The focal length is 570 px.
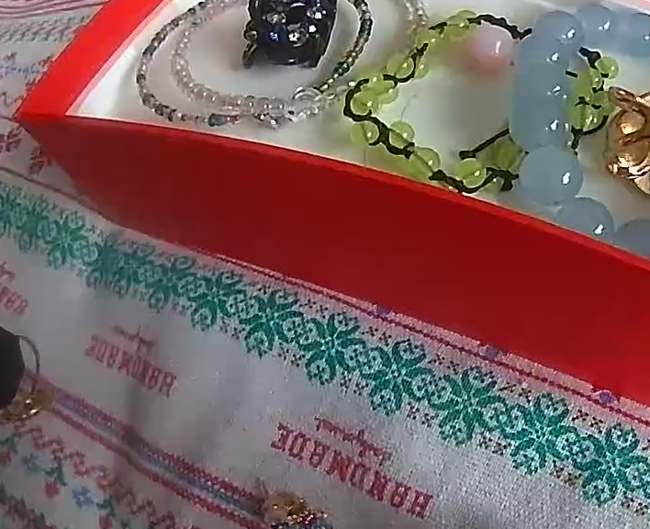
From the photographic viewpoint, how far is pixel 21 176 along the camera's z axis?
0.599ft

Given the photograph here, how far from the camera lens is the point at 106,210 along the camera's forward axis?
0.162m

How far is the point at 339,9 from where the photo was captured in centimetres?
13.8

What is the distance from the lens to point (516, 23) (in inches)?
4.85

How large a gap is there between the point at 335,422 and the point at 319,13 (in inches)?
3.76

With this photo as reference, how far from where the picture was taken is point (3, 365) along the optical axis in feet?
0.358

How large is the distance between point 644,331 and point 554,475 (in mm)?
42

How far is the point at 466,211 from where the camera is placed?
8.1cm

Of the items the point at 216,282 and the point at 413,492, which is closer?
the point at 413,492

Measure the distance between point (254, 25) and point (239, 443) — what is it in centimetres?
9.7

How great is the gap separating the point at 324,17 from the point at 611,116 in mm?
68

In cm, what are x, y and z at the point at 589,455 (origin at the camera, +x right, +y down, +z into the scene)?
(5.5, 3.9, 10.4)

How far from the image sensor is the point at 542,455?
10.8cm

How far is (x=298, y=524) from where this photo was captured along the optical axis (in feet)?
0.383

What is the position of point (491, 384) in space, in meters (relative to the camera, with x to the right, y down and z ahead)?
(0.036, 0.026, 0.117)

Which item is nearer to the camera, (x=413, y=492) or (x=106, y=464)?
(x=413, y=492)

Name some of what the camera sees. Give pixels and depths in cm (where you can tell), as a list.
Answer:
- small gold earring [293, 510]: 11.8 cm
- thin gold ring [26, 398]
- clear bead bracelet [217, 88]
- red box [438, 242]: 9.4 cm
- green bead bracelet [420, 142]
- dark hair clip [289, 25]: 12.4 cm

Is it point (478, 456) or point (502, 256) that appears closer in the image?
point (502, 256)
